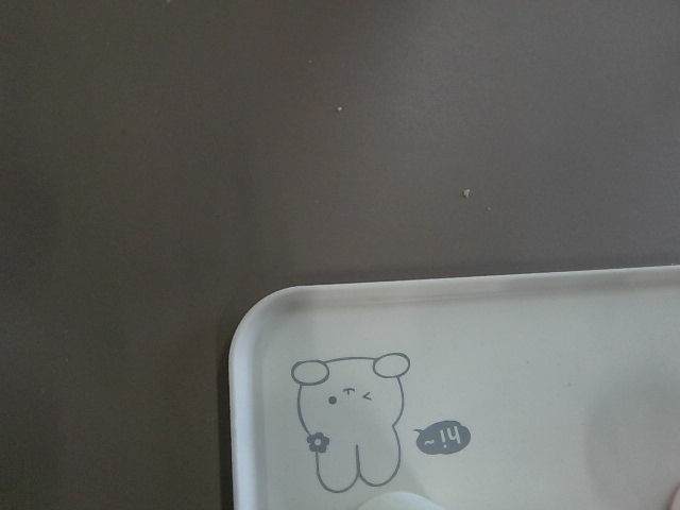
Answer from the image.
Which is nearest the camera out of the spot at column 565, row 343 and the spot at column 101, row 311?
the spot at column 101, row 311
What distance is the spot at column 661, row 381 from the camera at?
277 mm
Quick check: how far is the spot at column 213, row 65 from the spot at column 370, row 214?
114 mm
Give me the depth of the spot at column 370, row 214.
265 mm
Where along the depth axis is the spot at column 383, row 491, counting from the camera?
243 mm
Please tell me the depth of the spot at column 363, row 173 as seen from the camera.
267 mm
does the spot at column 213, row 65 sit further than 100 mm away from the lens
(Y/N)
Y
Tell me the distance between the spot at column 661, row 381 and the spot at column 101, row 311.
300 mm
